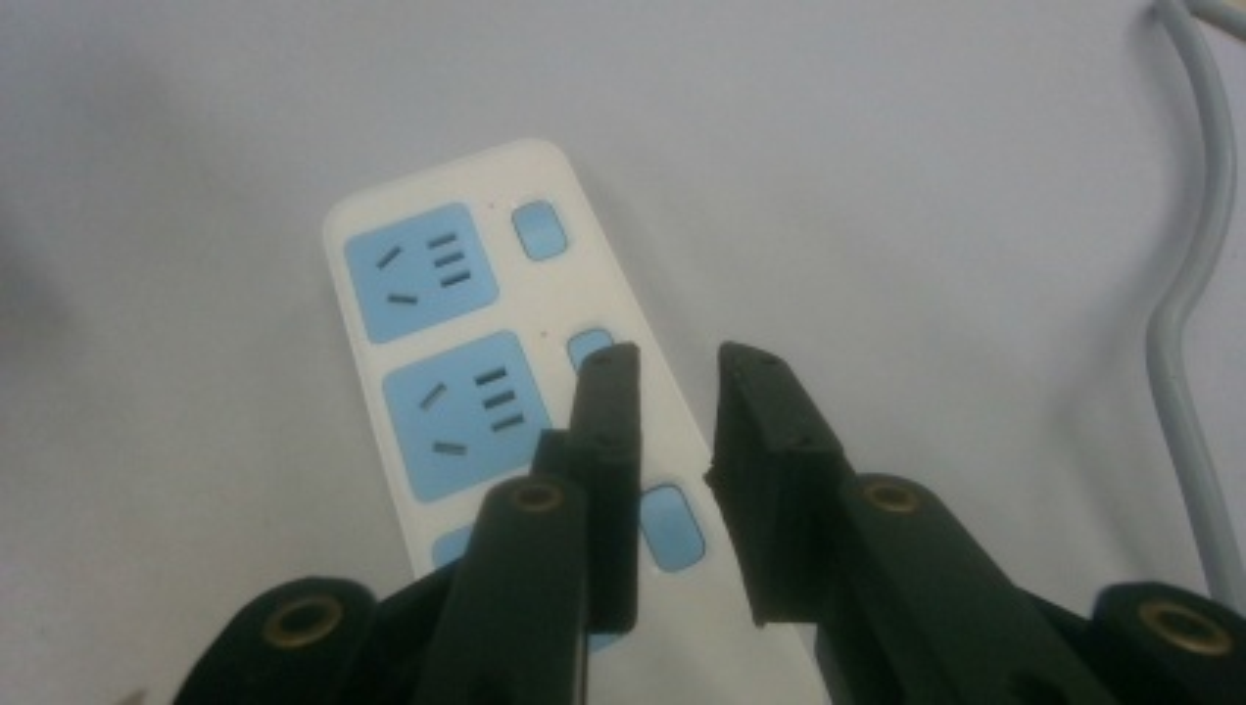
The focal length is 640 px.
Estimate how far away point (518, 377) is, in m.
0.154
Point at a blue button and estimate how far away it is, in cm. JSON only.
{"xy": [668, 524], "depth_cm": 14.1}
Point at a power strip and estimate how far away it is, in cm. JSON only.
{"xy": [477, 274], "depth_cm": 16.6}
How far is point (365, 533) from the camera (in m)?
0.169
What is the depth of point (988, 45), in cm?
23.8
